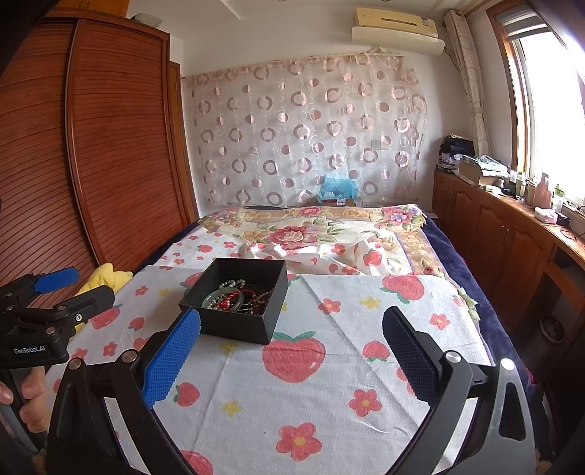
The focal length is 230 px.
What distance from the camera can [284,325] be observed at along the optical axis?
30.8cm

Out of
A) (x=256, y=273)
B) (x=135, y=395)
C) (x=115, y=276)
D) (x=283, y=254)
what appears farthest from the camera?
(x=283, y=254)

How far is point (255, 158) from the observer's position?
6.649ft

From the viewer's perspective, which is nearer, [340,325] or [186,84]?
[340,325]

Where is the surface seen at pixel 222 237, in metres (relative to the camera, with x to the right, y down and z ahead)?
(-0.377, -0.049, 1.187)

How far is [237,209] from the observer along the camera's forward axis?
1.534 m

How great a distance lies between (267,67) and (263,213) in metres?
1.438

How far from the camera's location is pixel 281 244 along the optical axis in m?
1.116

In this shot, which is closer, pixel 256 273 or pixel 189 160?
pixel 256 273

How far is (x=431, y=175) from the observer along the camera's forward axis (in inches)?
71.11

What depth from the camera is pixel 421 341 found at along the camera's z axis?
0.072 meters

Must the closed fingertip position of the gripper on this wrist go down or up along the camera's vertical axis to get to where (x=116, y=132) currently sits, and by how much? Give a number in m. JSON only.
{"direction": "up", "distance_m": 0.570}

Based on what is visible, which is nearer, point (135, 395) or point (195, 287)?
point (135, 395)

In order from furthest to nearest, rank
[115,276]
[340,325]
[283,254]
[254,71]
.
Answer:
[254,71] → [283,254] → [115,276] → [340,325]

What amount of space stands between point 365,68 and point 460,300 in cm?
208.2

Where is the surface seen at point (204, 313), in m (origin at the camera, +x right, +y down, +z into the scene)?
(-0.113, 0.087, 0.270)

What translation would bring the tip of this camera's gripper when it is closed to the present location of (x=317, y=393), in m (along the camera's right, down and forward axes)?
(0.027, 0.125, 0.080)

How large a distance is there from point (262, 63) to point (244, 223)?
1.576 meters

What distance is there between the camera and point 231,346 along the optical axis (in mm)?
276

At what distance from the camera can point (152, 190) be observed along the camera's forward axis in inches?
40.95

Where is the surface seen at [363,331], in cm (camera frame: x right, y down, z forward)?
(9.8, 11.6, 28.2)

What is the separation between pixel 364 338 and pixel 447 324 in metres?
0.134

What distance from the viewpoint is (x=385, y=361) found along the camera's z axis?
232 millimetres

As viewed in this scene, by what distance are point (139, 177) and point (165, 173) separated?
22.5 centimetres

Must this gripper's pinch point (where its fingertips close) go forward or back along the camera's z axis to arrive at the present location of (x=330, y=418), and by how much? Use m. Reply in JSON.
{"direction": "forward", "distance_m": 0.050}

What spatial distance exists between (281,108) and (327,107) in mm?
420

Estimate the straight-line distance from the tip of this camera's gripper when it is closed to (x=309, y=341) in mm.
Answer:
174
